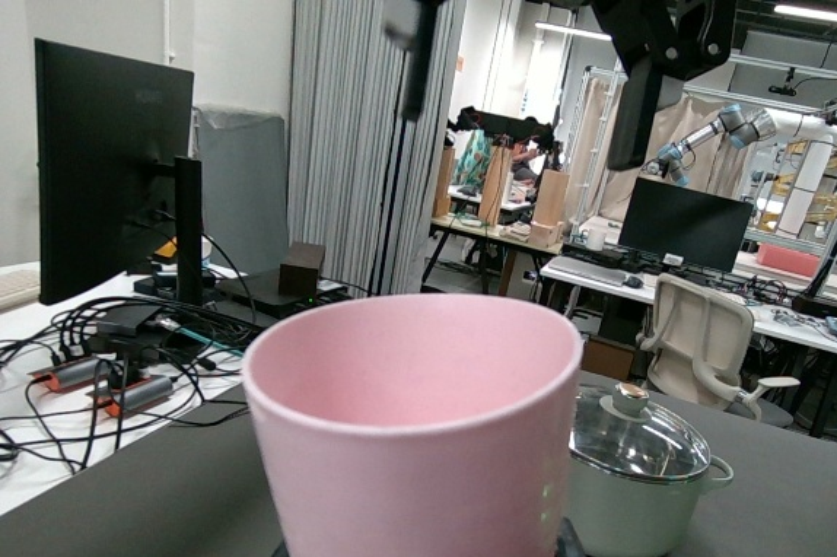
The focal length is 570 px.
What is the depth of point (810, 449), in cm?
113.7
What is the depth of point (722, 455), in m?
1.031
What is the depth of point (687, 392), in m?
2.043
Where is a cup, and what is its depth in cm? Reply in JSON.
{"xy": [423, 454], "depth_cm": 8.6}
